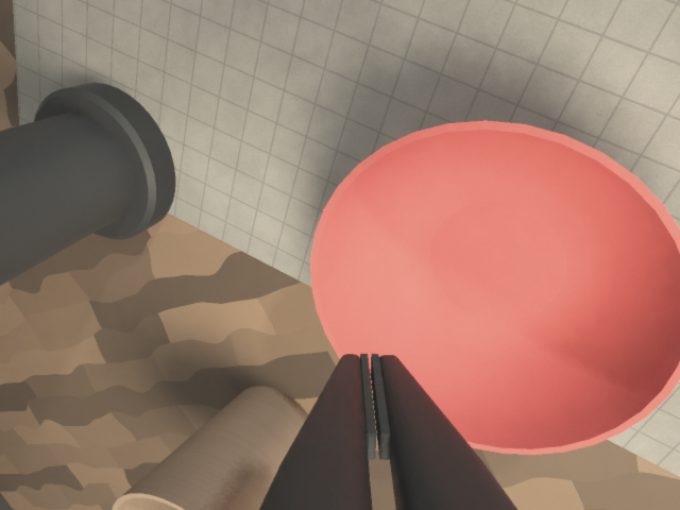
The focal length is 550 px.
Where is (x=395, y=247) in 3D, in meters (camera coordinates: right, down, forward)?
(0.027, -0.004, 0.267)

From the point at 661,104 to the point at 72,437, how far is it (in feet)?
1.70

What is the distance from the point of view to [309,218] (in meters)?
0.29

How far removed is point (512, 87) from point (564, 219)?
0.06m

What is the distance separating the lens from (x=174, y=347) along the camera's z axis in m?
0.38

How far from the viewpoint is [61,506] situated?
0.57 meters

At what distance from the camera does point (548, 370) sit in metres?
0.26

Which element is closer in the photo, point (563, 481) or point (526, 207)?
point (526, 207)

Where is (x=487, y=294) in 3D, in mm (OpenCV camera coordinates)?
(71, 19, 264)

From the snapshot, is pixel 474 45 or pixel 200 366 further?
pixel 200 366

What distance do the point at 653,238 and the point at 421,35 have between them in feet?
0.40

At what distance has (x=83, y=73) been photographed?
309 millimetres

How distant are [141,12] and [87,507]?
488 mm

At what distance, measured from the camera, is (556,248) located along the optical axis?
241 millimetres

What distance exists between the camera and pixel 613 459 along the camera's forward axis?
0.28 meters

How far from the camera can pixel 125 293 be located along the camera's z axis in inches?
14.94

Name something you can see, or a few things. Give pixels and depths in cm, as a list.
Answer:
- bowl [506, 282]: 25.7 cm
- cup [224, 458]: 30.0 cm

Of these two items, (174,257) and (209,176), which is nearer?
(209,176)
